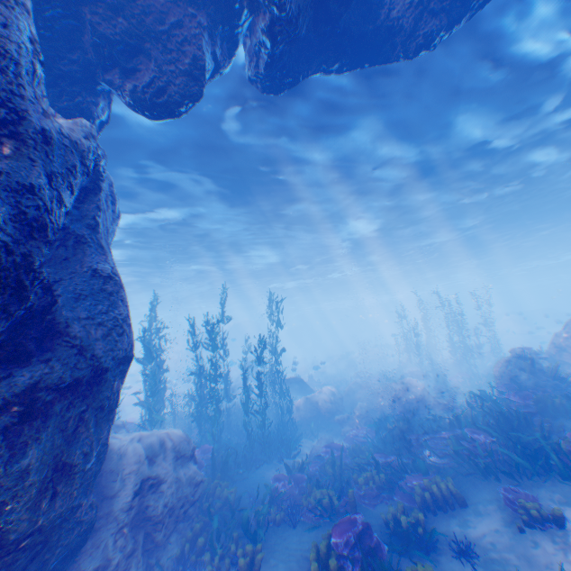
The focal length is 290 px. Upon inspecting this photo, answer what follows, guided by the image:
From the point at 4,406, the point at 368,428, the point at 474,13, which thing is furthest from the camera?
the point at 368,428

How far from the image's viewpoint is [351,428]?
579 inches

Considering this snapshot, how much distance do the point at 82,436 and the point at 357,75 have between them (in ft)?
36.9

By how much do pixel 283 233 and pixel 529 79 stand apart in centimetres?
1435

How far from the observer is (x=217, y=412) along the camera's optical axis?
43.0 ft

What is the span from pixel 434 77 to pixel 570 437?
10.9 m

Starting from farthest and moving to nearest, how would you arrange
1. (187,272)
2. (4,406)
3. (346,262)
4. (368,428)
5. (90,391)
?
(346,262)
(187,272)
(368,428)
(90,391)
(4,406)

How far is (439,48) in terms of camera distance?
8191 millimetres

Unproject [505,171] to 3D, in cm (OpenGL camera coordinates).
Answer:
(1179, 610, -1534)

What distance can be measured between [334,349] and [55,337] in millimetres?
50748

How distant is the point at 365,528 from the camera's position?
6.52m

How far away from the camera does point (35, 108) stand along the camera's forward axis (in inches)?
152

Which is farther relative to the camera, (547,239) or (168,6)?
(547,239)

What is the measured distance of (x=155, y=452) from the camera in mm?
7052

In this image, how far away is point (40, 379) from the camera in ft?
13.1

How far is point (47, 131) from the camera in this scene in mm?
3997

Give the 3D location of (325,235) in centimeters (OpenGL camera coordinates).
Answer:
(310, 385, -2210)

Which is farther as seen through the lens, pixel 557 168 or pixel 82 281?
pixel 557 168

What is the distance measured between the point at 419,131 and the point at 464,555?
13.3 m

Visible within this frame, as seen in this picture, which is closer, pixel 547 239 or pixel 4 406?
pixel 4 406

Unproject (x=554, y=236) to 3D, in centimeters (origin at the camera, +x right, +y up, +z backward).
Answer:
(2700, 494, -2879)

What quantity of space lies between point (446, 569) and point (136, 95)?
11583 millimetres

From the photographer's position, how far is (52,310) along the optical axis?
419cm
